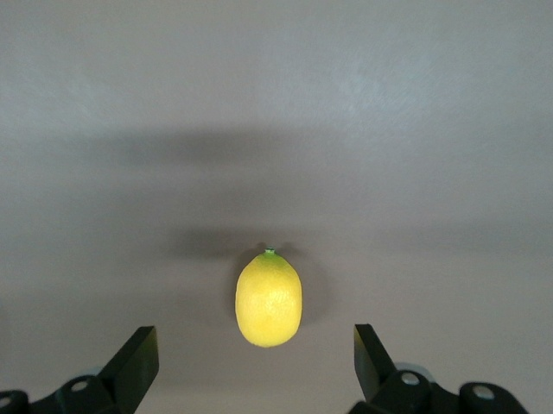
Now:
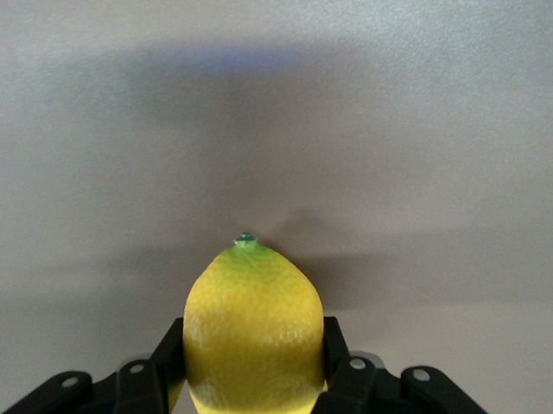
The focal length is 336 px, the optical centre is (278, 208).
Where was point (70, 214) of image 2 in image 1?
[170, 233]
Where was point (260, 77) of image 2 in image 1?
[275, 180]
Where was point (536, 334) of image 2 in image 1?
[397, 310]
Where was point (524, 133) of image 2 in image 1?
[381, 212]
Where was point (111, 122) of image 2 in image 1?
[204, 192]
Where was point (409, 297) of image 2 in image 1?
[336, 287]
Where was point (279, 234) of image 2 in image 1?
[275, 250]
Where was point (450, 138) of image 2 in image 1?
[352, 212]
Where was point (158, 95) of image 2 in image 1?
[229, 182]
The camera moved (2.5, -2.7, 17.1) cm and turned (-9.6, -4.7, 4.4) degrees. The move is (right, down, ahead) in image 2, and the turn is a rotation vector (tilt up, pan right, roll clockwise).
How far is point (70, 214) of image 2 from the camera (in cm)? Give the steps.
In image 1: (170, 233)
Lens distortion: small
Without the rotation = (170, 233) rotated by (9.6, 4.7, -4.4) degrees = (200, 184)
Parallax in x = 200 - 70 = 130 px
Pixels from centre = 200 - 278 = -78 px
Depth = (focal length · move right - pixels from centre · move ahead) / parallax = (336 · 2.5 - (-78) · 17.1) / 130 = (840 - (-1333.8)) / 130 = 2173.8 / 130 = 16.7 cm
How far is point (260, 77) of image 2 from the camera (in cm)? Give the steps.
In image 1: (275, 180)
Lens distortion: small
Without the rotation = (275, 180) rotated by (9.6, 4.7, -4.4) degrees = (299, 121)
Parallax in y = 121 - 77 = 44 px
Pixels from centre = 121 - 208 = -87 px
Depth = (focal length · move down - pixels from centre · move ahead) / parallax = (336 · (-2.7) - (-87) · 17.1) / 44 = (-907.2 - (-1487.7)) / 44 = 580.5 / 44 = 13.2 cm
